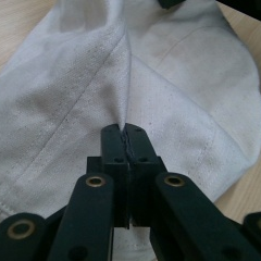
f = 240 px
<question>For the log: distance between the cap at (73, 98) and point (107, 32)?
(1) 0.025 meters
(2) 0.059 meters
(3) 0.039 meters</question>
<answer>3</answer>
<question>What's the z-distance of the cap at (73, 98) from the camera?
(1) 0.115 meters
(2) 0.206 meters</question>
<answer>1</answer>
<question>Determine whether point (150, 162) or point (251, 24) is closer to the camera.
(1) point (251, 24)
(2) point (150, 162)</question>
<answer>2</answer>
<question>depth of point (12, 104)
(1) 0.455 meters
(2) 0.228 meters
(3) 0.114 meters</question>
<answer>3</answer>
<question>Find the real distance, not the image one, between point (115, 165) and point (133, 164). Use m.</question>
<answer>0.006 meters</answer>
